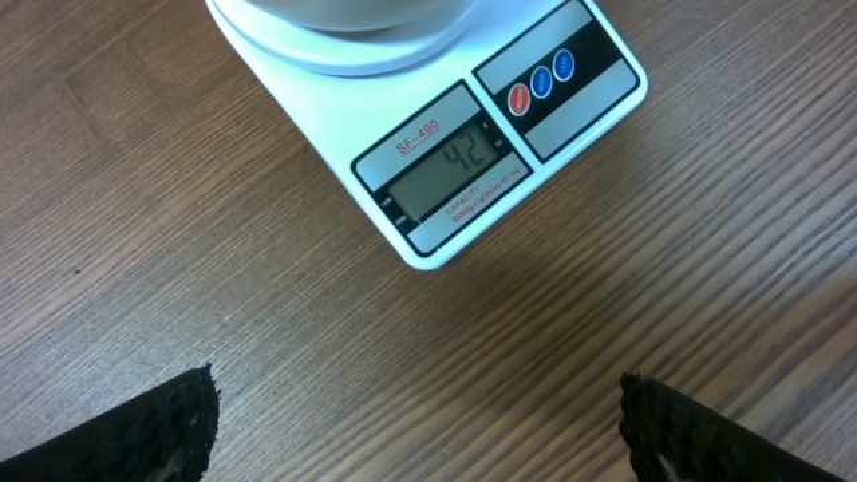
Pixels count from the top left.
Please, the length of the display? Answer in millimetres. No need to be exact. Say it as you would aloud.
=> Fifty-one millimetres.
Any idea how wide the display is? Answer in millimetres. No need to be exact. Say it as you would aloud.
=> Twenty millimetres.
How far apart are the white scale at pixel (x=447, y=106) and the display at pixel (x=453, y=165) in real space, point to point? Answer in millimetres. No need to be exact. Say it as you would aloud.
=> Twenty-eight millimetres.
